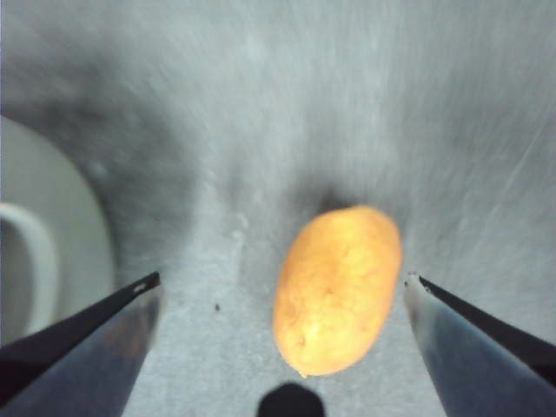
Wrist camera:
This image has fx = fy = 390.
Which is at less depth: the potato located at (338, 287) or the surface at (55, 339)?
surface at (55, 339)

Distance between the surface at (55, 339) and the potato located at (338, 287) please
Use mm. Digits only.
123

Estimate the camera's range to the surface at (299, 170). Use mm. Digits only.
258

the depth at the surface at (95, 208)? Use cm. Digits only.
23.0

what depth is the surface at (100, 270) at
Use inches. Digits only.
8.4

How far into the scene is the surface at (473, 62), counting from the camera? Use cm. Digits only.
25.9

